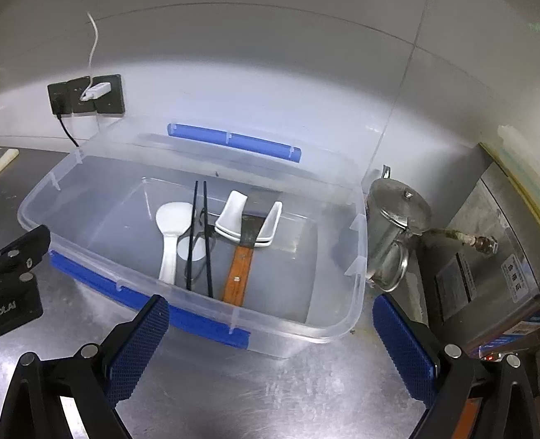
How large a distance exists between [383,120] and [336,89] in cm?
9.1

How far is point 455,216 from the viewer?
0.368 m

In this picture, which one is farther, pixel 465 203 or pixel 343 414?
pixel 465 203

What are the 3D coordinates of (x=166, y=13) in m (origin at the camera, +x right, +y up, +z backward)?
(-0.167, 0.336, -0.284)

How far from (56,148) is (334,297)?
817mm

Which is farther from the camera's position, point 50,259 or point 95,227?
point 95,227

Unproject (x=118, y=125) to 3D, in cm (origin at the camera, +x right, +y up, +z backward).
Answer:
(-26.6, 16.5, -36.7)

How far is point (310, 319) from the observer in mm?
328

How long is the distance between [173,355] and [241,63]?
1.393 feet

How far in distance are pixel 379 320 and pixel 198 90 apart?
0.423 metres

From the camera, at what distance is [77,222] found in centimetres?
32.4

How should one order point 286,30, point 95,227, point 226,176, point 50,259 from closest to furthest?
point 50,259 → point 286,30 → point 95,227 → point 226,176

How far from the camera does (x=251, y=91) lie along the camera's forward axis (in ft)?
1.214

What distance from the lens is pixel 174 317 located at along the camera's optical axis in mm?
183

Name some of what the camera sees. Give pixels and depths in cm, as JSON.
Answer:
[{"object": "lidded steel pot", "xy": [393, 235], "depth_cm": 29.3}]

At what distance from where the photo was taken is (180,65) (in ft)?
1.155

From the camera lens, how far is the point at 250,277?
36.0 centimetres

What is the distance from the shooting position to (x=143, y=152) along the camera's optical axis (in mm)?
477
